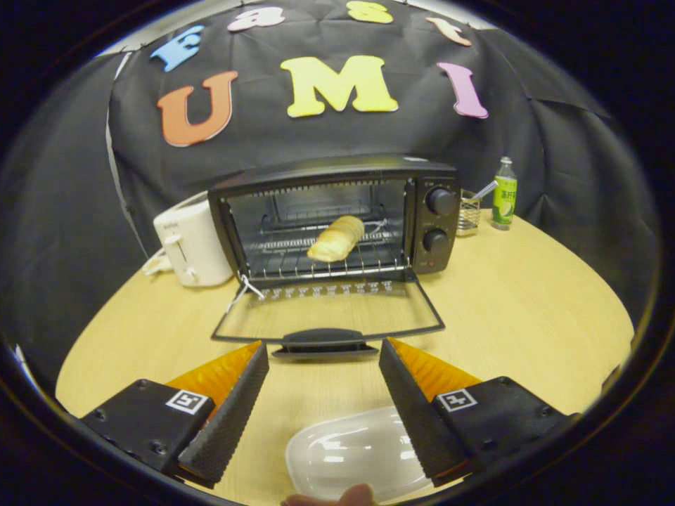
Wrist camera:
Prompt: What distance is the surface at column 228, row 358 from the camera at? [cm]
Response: Somewhere near 10.8 centimeters.

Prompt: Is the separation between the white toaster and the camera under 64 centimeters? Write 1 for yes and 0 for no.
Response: 1

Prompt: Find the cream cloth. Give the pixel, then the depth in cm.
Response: I don't see the cream cloth anywhere in the frame.

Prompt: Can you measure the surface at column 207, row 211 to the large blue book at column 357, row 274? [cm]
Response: This photo doesn't show any large blue book.

